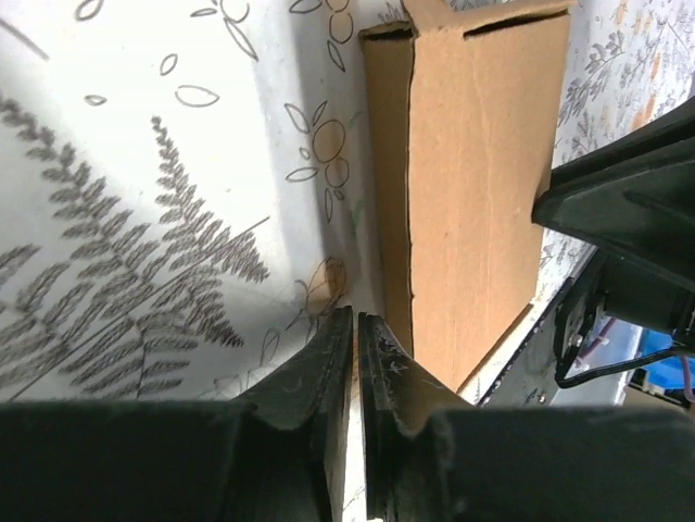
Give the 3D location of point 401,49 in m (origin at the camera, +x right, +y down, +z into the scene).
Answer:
(0.013, -0.050, 0.111)

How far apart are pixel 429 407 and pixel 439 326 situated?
8.0 cm

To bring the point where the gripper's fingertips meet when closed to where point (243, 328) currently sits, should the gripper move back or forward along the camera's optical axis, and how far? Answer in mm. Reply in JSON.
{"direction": "back", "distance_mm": 23}

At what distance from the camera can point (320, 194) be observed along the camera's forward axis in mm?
133

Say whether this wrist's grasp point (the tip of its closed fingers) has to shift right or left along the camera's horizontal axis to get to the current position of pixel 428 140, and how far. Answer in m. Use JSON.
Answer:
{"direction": "right", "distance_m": 0.019}

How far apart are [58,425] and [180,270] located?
7.6cm

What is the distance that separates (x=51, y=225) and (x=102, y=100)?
24mm

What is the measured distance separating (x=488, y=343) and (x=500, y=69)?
0.373 ft

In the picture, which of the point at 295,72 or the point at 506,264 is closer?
the point at 295,72

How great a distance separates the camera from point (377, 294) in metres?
0.168

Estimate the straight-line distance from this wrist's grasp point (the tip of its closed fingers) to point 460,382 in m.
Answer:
0.059

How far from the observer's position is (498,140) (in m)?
0.153

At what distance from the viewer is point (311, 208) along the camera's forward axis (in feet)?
0.434

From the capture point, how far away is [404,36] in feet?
0.376

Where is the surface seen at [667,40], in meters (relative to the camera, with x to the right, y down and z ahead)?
(0.277, -0.190, 0.392)

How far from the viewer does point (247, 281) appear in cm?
12.2

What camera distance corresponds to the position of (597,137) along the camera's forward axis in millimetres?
317

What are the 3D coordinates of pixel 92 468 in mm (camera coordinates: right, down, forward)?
(-17, 14, 31)

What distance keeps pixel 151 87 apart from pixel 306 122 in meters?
0.041

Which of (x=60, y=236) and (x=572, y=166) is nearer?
(x=60, y=236)

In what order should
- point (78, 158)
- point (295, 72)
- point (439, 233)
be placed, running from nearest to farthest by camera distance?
point (78, 158), point (295, 72), point (439, 233)

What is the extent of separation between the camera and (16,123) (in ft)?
0.254

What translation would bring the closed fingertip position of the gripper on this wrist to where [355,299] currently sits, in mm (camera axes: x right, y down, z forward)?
(0, -7, 10)

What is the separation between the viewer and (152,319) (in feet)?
0.344

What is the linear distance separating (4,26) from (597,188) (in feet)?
0.603

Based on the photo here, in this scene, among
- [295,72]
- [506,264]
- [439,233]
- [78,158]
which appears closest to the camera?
[78,158]

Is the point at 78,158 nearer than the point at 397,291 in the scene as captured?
Yes
